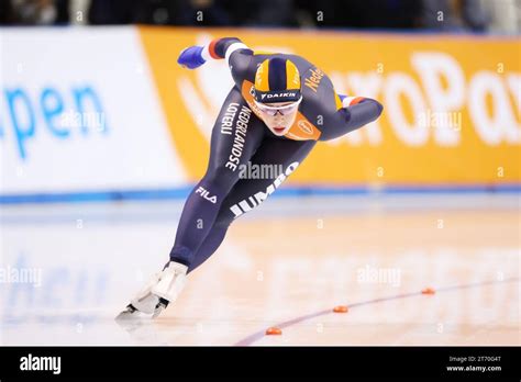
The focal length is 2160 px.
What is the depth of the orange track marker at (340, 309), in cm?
1407.8
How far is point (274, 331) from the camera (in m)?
12.414
